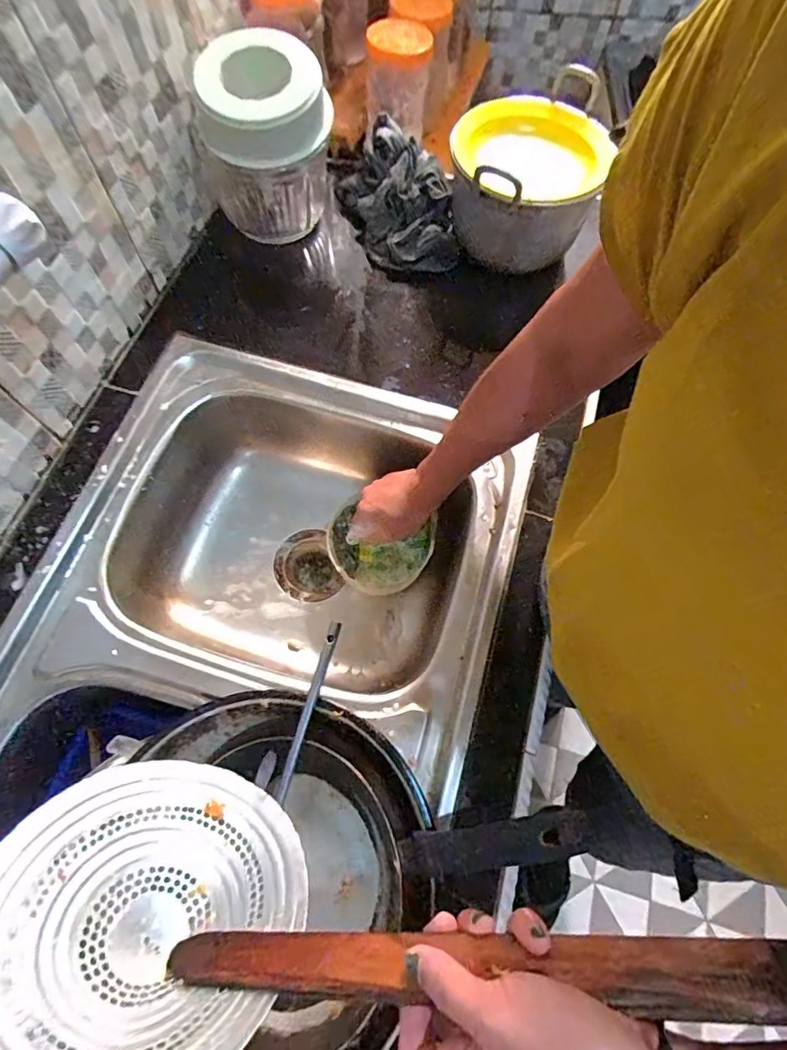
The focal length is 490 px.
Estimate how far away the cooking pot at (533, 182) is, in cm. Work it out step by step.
Endpoints: (564, 67), (564, 256)
Physical size ≈ 25.7 cm
Apparent size = 256 − 67 = 189 px
Distance from the camera = focal length × physical size ÷ apparent size = 490 × 25.7 ÷ 189 = 66.6 cm
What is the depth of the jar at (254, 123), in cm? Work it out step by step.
Endpoints: (259, 27), (277, 245)
Physical size ≈ 29.7 cm
Apparent size = √((277 − 259)² + (245 − 27)²) = 219 px
Distance from the camera = focal length × physical size ÷ apparent size = 490 × 29.7 ÷ 219 = 66.5 cm
